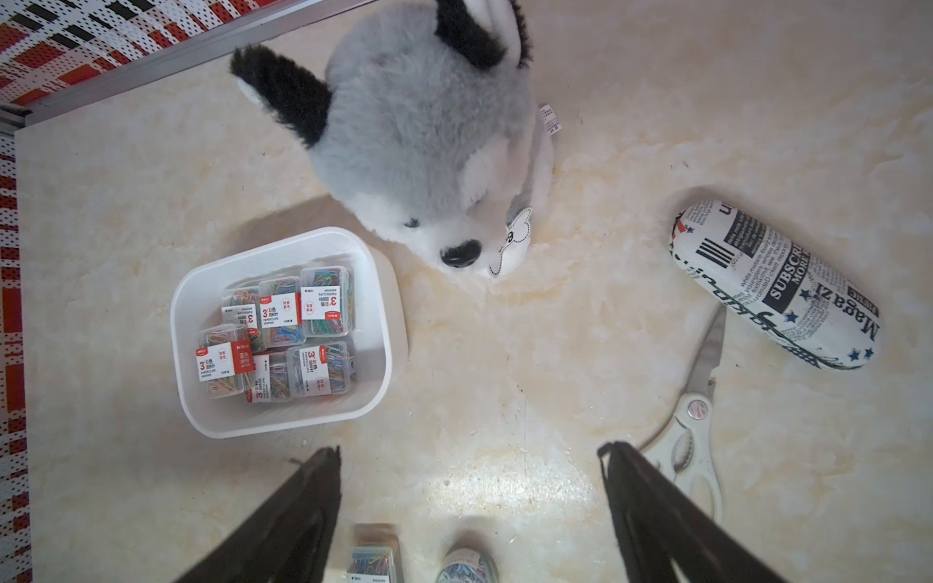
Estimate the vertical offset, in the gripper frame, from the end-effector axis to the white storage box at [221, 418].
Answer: Down 7.3 in
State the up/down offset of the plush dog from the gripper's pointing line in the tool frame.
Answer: Up 3.2 in
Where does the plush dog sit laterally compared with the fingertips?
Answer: Left 0.8 in
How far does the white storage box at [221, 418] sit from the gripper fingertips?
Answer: Approximately 14.8 in
